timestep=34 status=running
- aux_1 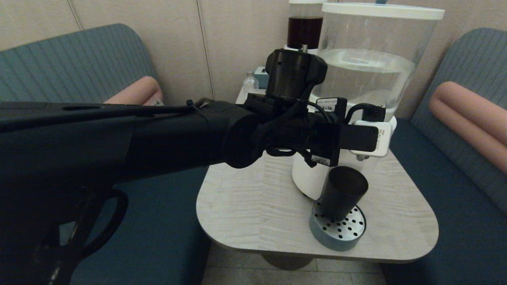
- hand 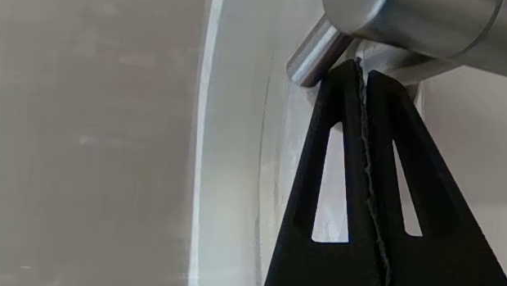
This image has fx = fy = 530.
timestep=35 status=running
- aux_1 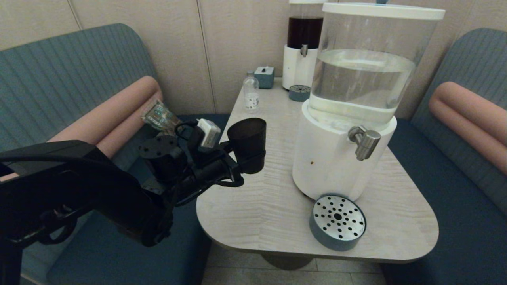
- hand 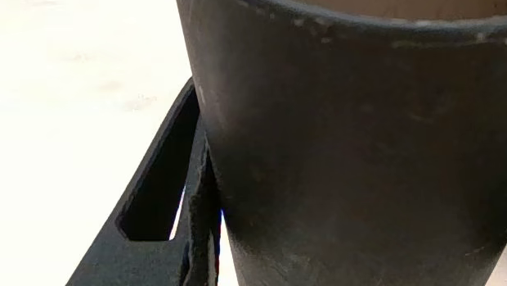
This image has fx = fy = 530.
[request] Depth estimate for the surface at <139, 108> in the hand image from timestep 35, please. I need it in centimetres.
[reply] 44.5 cm from the camera.
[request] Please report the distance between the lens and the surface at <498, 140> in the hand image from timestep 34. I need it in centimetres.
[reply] It's about 15.3 cm away.
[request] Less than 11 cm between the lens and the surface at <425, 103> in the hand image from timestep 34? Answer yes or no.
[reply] No.
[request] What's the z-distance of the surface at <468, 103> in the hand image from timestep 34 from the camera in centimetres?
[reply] Roughly 15.1 cm.
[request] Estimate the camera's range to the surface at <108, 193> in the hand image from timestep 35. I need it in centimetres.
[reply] It's 37.1 cm away.
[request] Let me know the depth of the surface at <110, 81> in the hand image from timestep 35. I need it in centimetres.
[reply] 48.2 cm, roughly.
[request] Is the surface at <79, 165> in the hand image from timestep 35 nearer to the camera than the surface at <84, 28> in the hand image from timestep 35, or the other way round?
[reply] The surface at <79, 165> in the hand image from timestep 35 is closer to the camera.
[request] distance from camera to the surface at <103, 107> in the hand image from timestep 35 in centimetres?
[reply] About 45.1 cm from the camera.
